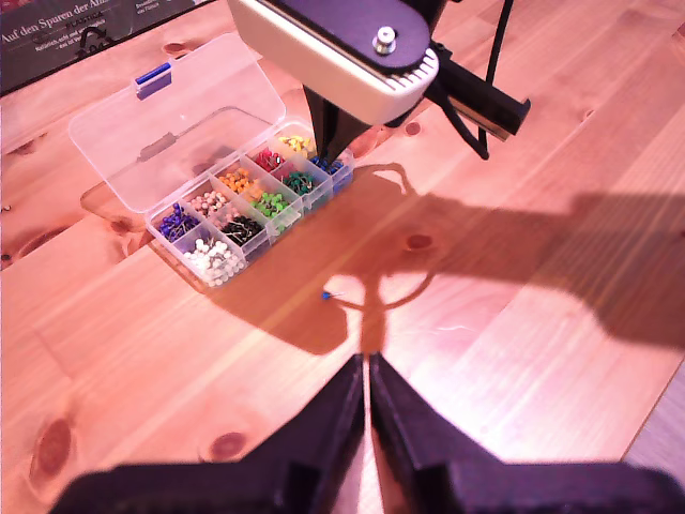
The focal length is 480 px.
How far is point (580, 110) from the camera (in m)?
0.367
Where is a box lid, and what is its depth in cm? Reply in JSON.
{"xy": [186, 115], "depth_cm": 34.7}
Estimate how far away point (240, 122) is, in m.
0.362
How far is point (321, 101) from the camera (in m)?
0.261
